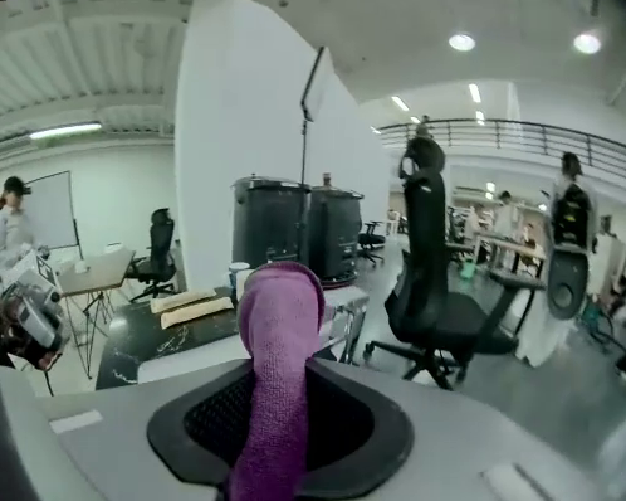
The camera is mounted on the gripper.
Question: the depth at the spot at (376, 319) (cm)? Answer in a sentence.
Answer: Seen from the camera, the spot at (376, 319) lies at a depth of 155.2 cm.

Question: I'd like to know how much farther the spot at (263, 258) is than the spot at (292, 368) from where the camera is. In cm, please. Answer in a sentence.
Answer: In this image, the spot at (263, 258) is behind the spot at (292, 368) by roughly 124.3 cm.

Question: Would the spot at (435, 330) be more than 42 cm from the camera in this shot? Answer yes or no.
Answer: yes

Question: Which is closest to the camera between the spot at (190, 384) and the spot at (161, 331)? Answer in a sentence.
Answer: Weighing the spot at (190, 384) against the spot at (161, 331) for camera distance, the nearer is the spot at (190, 384).

Question: Looking at this photo, what's the depth of the spot at (373, 174) (cm)? Answer in a sentence.
Answer: The spot at (373, 174) appears at a camera distance of 341.6 cm.

